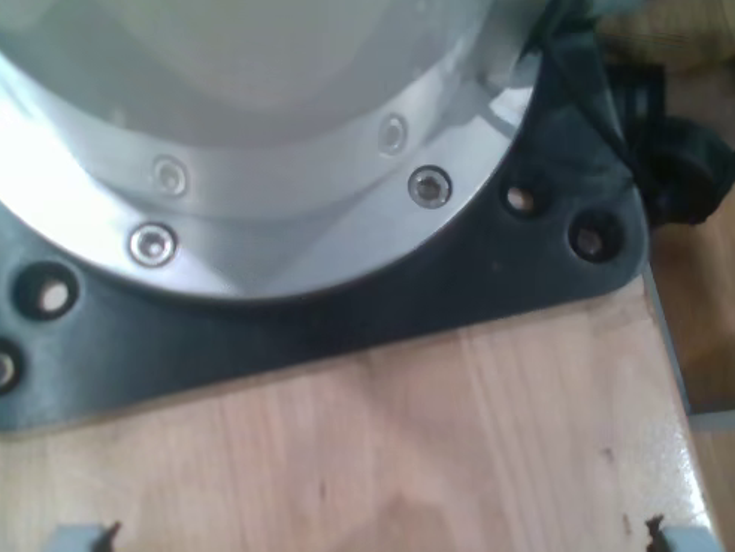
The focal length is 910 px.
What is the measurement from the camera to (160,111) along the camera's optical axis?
95 mm

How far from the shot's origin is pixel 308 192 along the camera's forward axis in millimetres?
125

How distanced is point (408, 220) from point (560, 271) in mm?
45

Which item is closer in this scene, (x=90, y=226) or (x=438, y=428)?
(x=90, y=226)

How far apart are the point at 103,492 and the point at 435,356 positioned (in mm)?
72

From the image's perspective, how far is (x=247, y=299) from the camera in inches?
6.57

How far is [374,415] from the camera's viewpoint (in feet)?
0.63

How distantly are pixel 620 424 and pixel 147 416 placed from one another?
0.10m

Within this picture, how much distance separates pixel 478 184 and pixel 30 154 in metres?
0.08

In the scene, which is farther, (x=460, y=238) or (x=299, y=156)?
(x=460, y=238)

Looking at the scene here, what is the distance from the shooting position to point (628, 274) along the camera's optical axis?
19.6 centimetres

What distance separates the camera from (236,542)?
18.4 cm

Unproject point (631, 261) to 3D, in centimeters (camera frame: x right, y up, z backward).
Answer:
(5.7, 0.3, -19.7)

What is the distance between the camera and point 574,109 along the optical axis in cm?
20.3

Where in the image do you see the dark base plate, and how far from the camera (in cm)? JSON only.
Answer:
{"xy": [374, 296], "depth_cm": 17.0}

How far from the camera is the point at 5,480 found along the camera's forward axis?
18.2 cm

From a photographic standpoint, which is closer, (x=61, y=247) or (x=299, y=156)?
(x=299, y=156)

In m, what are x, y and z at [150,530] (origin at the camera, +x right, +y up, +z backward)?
(-0.043, -0.051, -0.183)
